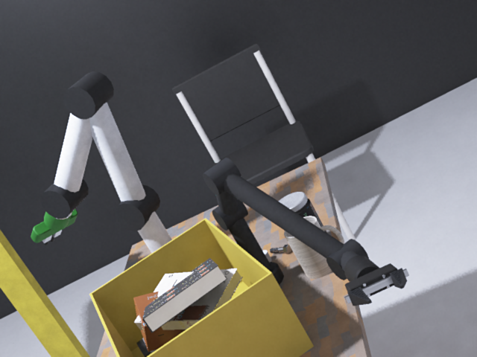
Q1. Along the viewing direction, how far away is the book at pixel 182,294 (metres)?
A1. Around 1.33 metres

Q2. distance camera the point at 62,170
I need it in metres.
A2. Around 1.83 metres

Q3. Please compute the straight-line distance between the point at 216,334 and the book at pixel 182,294. I need it in metres.
A3. Around 0.09 metres

Q4. Does the point at 256,332 fall at a range of less than 0.95 metres from the camera? Reply YES or NO.
A4. NO

Q5. How far are the point at 56,73 and the point at 62,170 from each other (metres)?
A5. Around 2.18 metres

